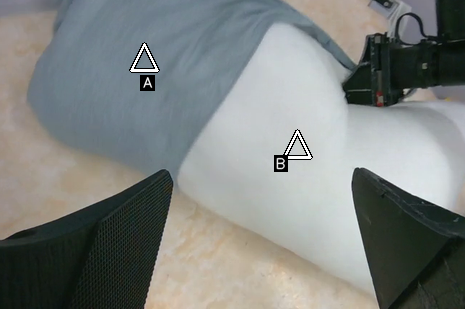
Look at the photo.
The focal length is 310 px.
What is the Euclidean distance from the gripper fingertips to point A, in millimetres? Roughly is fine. That's about 258 mm.
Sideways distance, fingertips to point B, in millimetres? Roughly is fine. Roughly 41 mm right for point B.
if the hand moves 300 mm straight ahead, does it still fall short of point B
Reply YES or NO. NO
